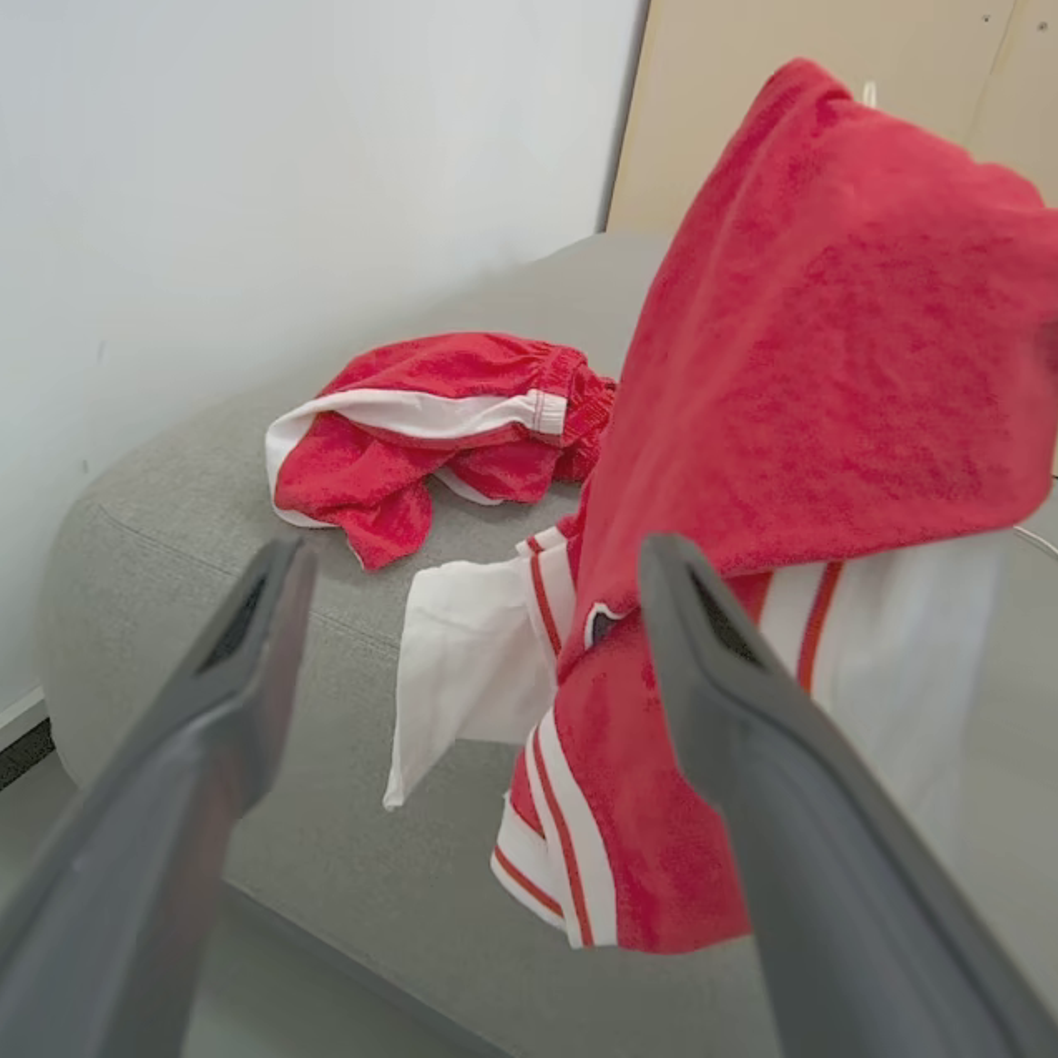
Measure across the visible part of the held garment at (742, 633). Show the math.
Physical size ≈ 23.2 cm
Endpoints: (540, 919), (1046, 206)
Apparent size = sqrt((1046 - 540)^2 + (919 - 206)^2) = 874 px
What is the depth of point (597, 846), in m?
0.235
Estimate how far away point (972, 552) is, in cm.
17.8
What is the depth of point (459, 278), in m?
1.187
